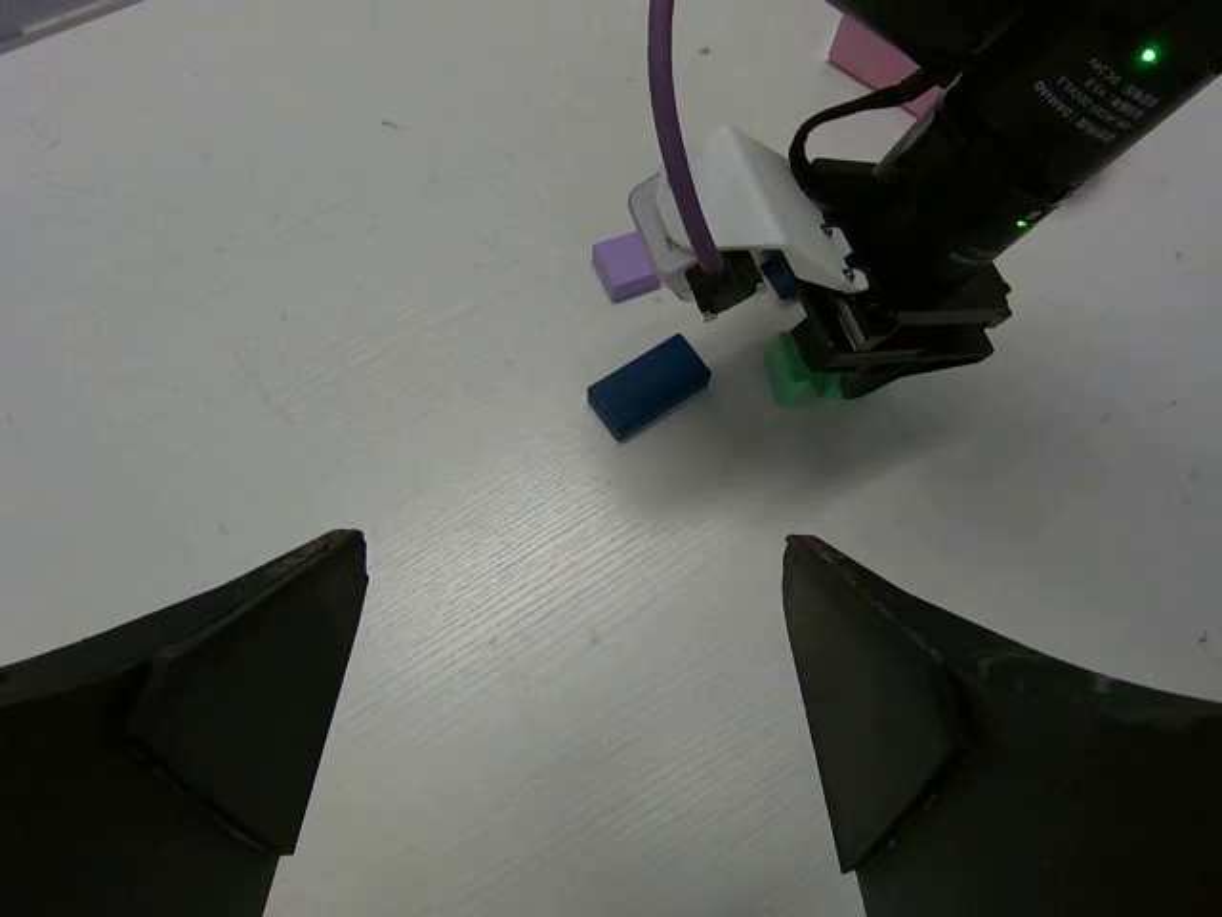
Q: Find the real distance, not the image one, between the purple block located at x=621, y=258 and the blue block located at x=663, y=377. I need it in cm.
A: 7.5
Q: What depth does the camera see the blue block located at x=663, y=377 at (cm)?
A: 38.8
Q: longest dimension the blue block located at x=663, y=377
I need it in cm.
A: 6.2
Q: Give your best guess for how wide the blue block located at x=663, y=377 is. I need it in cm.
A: 3.1
